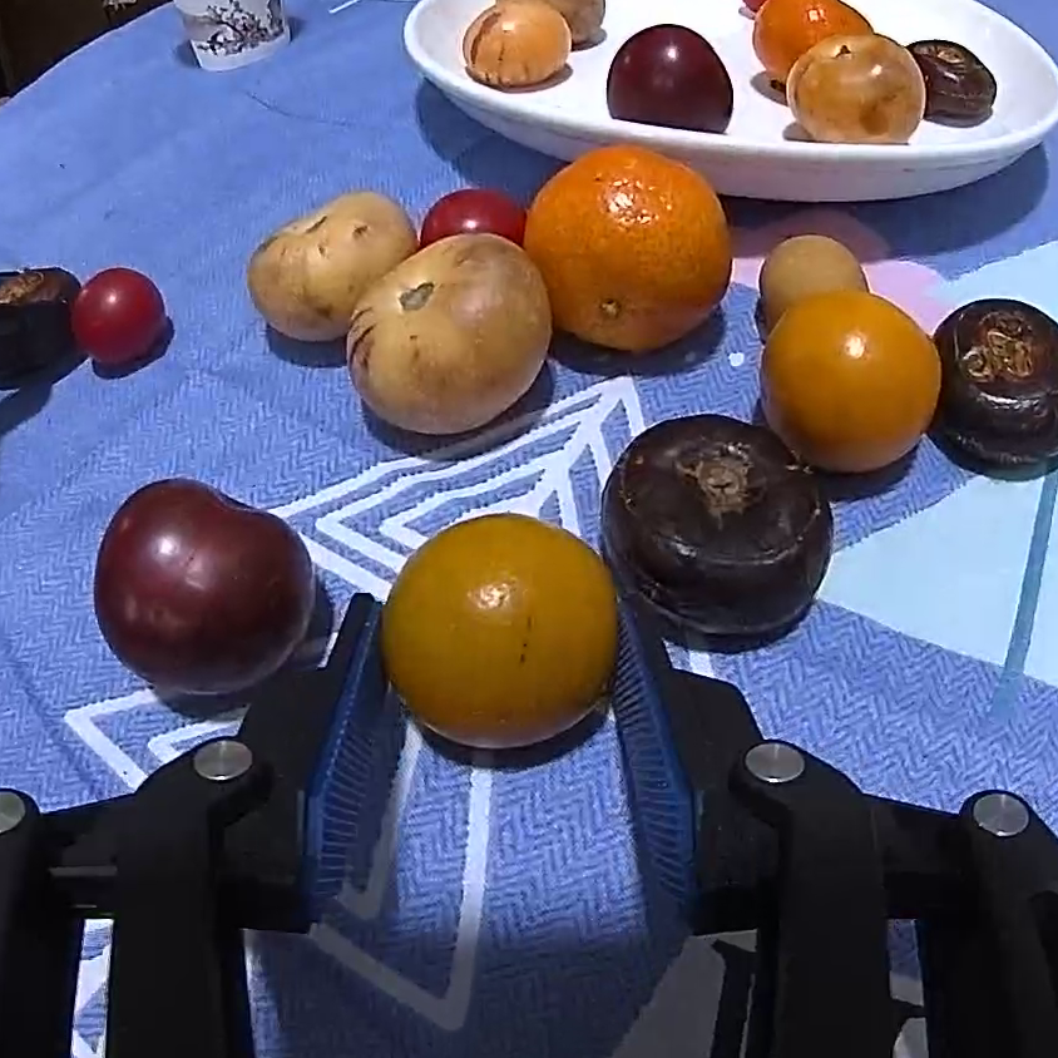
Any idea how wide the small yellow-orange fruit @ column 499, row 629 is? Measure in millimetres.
35 millimetres
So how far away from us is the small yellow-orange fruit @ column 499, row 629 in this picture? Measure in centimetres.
10.6 centimetres
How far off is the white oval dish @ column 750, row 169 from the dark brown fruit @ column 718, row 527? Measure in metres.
0.104 metres
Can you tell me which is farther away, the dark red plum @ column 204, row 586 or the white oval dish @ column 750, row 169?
the white oval dish
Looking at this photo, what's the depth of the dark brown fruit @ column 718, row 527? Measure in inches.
4.9 inches
